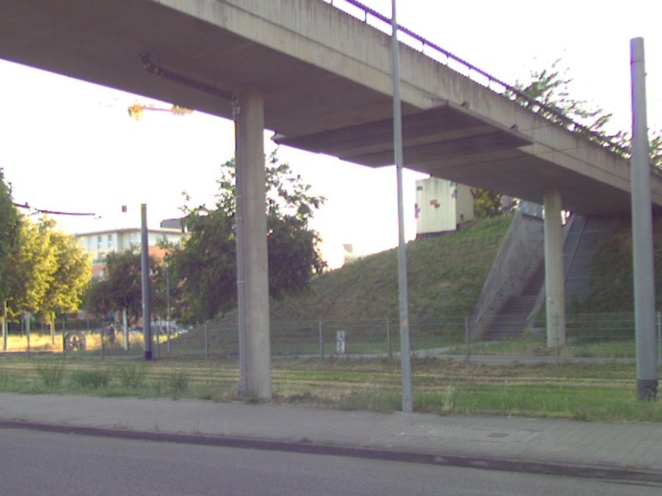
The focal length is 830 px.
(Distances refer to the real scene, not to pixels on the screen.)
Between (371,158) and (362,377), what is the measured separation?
5877 millimetres

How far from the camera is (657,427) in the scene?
1113cm

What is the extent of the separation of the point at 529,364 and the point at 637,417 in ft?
41.2

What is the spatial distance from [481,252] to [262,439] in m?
33.2

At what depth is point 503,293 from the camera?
4142cm

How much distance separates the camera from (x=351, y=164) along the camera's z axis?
24583 millimetres

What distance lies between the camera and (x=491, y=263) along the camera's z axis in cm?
4165

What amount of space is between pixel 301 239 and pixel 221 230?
12.5ft

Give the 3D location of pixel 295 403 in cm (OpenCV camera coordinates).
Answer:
(-63, 266, 1452)

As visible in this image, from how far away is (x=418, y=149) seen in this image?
23245 mm

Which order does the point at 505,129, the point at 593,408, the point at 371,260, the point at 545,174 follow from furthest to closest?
the point at 371,260 > the point at 545,174 > the point at 505,129 > the point at 593,408

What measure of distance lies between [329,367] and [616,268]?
52.2 ft

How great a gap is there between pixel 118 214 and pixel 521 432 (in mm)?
21545

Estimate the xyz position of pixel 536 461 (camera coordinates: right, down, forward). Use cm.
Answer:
(213, 220, 907)

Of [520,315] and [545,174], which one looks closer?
[545,174]

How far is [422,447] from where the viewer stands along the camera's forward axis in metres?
9.83

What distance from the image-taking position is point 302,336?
134 ft

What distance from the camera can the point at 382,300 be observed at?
137ft

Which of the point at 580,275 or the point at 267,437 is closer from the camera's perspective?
the point at 267,437

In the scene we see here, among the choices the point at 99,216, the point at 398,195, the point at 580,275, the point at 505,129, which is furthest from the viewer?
the point at 580,275

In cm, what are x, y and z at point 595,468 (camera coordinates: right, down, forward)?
(263, 217, 876)

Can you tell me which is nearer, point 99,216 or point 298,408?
point 298,408

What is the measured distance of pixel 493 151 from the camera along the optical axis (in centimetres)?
2412
